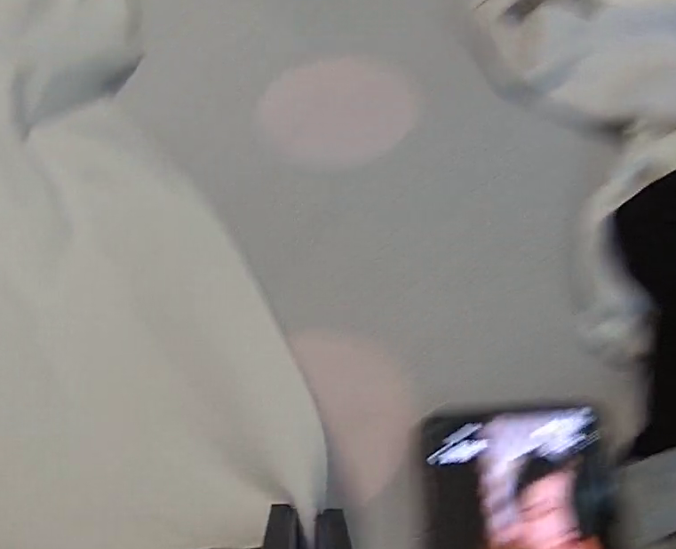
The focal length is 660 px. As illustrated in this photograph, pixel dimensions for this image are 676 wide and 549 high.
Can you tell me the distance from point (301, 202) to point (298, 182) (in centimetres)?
1.1

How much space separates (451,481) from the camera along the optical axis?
0.716 feet

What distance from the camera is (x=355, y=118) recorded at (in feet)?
1.00

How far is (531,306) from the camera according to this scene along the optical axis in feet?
0.86

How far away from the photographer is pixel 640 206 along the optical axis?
24.9cm

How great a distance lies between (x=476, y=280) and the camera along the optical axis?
0.870 feet

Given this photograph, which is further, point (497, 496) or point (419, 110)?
point (419, 110)

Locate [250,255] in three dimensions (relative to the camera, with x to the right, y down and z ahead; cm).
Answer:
(-3.5, -0.8, 26.5)

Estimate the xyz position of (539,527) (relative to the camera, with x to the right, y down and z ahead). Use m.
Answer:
(0.070, 0.085, 0.209)

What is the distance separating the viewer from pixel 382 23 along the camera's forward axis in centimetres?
33.9

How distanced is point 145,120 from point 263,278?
10.4cm

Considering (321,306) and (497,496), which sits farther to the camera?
(321,306)

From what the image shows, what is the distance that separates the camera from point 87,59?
0.31 metres

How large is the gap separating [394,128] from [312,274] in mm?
87

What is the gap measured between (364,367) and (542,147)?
143mm

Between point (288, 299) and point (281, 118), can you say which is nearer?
point (288, 299)

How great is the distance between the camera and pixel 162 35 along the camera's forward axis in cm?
32.9

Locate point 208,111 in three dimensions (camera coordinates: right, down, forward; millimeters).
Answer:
(-60, -77, 302)

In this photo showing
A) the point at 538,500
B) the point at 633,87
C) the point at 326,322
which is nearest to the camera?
the point at 538,500

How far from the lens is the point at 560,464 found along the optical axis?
220mm

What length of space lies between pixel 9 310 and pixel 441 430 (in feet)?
0.51

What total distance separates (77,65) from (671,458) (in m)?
0.32

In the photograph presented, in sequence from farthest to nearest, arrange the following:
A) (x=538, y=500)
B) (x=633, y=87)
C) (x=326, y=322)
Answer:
(x=633, y=87), (x=326, y=322), (x=538, y=500)
